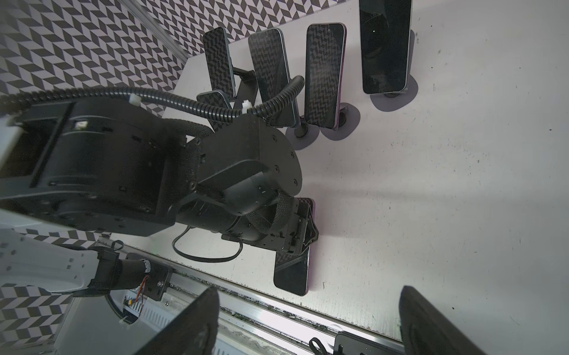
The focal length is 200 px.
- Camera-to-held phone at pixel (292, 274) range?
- 329 millimetres
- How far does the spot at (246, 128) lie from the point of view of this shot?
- 136 millimetres
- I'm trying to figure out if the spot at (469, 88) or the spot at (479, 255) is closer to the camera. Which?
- The spot at (479, 255)
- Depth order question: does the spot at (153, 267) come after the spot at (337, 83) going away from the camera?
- Yep
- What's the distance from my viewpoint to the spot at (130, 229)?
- 144 millimetres
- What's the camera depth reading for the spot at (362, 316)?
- 290 millimetres
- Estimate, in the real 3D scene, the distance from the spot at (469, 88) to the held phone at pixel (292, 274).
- 411 millimetres
